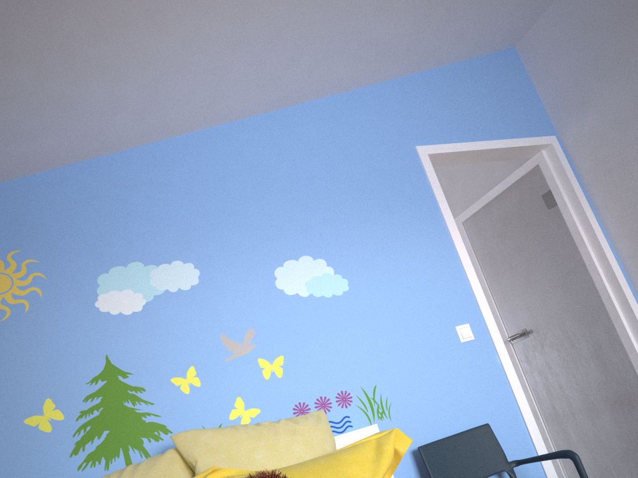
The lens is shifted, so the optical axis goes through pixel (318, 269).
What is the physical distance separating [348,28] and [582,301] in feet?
6.89

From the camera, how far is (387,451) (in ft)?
5.35

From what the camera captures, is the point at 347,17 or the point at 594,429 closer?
the point at 347,17

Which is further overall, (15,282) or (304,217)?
(304,217)

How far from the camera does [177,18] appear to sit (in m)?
1.89

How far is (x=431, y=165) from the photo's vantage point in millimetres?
2972

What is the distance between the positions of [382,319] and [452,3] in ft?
5.26

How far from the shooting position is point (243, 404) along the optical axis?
2173mm

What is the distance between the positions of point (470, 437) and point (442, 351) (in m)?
0.40

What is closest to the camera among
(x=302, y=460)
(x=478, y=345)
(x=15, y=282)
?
(x=302, y=460)

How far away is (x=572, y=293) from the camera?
3.36 metres

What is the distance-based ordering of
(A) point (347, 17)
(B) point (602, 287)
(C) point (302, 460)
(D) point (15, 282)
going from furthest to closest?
(B) point (602, 287) → (A) point (347, 17) → (D) point (15, 282) → (C) point (302, 460)

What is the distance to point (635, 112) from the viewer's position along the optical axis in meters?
2.95

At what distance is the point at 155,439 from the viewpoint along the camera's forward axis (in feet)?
6.63

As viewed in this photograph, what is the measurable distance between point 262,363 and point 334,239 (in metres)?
0.70

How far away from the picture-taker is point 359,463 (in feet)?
5.15

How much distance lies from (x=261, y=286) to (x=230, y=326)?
0.23 metres

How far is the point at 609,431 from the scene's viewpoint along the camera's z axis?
10.7ft

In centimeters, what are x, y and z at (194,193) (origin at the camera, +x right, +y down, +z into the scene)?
(-56, -34, 246)

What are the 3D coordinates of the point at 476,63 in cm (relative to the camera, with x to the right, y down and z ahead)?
(99, -128, 344)

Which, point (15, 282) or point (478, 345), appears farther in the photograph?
point (478, 345)

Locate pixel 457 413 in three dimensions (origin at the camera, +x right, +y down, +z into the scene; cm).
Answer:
(62, 64, 246)

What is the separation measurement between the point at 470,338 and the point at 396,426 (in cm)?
59
